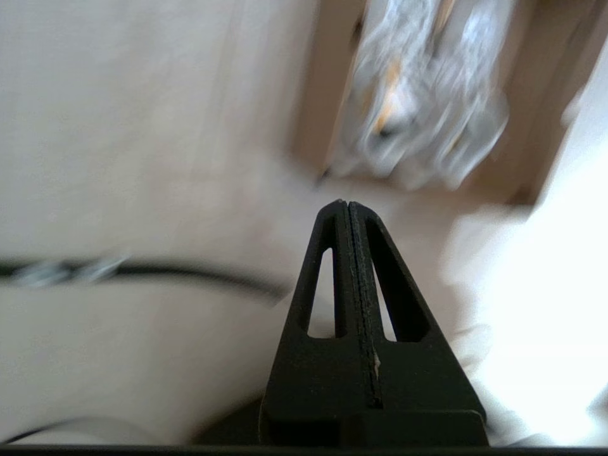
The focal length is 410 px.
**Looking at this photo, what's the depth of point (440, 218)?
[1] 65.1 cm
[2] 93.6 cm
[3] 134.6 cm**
[1] 65.1 cm

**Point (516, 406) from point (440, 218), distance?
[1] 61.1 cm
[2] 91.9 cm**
[1] 61.1 cm

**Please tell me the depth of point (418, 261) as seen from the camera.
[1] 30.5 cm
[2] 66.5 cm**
[2] 66.5 cm

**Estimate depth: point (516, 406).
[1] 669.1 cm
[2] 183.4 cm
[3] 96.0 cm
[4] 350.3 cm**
[3] 96.0 cm

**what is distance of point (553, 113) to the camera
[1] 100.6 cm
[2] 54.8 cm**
[2] 54.8 cm

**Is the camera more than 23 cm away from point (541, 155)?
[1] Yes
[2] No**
[1] Yes

